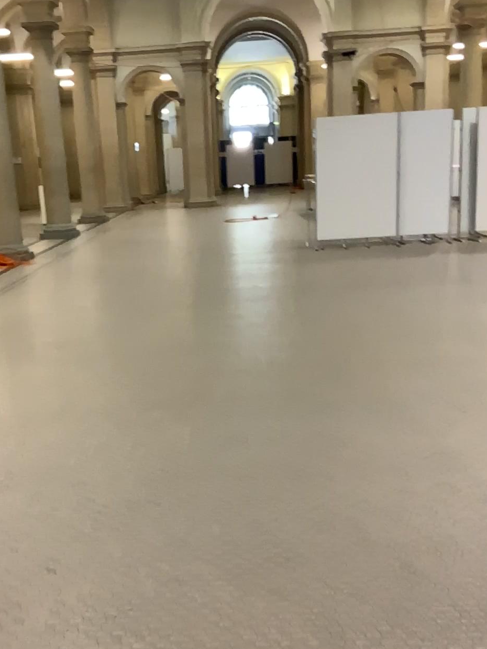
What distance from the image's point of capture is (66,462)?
432 cm

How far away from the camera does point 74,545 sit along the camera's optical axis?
11.1ft

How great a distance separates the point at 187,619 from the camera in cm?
278

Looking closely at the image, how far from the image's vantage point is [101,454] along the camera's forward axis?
4407 millimetres

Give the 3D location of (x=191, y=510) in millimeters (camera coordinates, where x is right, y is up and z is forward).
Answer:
(-228, -825, 3683)

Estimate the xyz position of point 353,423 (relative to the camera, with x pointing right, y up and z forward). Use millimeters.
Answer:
(612, -557, 4720)

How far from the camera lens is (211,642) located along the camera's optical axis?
264 cm

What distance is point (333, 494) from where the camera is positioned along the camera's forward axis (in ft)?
12.5

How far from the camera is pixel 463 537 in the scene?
334 cm

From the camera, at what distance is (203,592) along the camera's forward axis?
2.96m

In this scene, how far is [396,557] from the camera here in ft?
10.5
